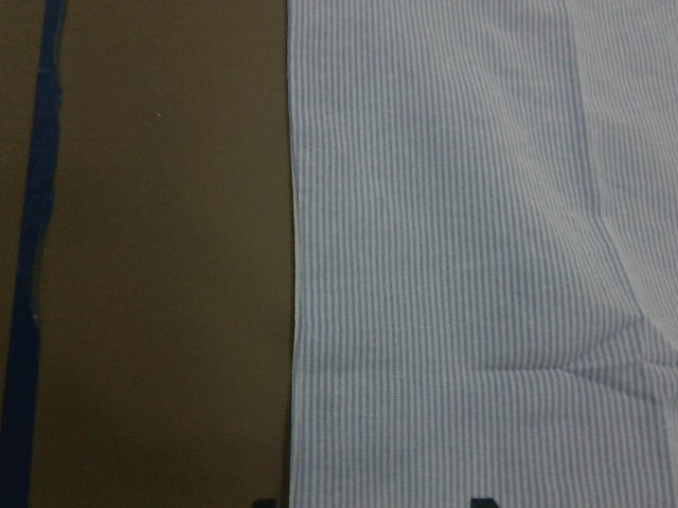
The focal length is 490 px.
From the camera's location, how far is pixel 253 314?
18.5cm

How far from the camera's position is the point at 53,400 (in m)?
0.167

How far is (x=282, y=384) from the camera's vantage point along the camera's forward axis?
180mm

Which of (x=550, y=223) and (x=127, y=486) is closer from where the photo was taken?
(x=127, y=486)

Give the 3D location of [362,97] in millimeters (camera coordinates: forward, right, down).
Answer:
(213, 10, -69)

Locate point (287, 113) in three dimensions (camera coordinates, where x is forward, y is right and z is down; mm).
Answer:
(208, -22, -60)

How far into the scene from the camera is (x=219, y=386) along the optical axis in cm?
17.7

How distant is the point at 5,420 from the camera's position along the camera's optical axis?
0.535 feet

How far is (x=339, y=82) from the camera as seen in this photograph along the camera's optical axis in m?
0.213

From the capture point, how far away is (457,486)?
17.6 cm

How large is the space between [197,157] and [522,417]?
0.161 m

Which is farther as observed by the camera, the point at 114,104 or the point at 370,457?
the point at 114,104

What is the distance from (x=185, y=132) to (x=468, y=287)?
12.9 cm

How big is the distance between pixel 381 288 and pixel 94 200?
114 millimetres

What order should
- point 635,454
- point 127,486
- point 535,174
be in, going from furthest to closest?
point 535,174
point 635,454
point 127,486

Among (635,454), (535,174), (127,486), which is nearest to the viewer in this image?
(127,486)

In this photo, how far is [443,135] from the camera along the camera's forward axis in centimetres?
20.9

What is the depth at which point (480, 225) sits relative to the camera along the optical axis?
20.1cm

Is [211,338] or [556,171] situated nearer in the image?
[211,338]

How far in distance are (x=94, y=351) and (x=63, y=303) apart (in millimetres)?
21

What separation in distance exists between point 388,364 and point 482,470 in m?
0.050

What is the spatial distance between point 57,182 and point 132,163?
0.028 m

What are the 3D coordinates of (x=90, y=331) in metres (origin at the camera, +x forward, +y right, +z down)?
(0.174, -0.088, 0.027)
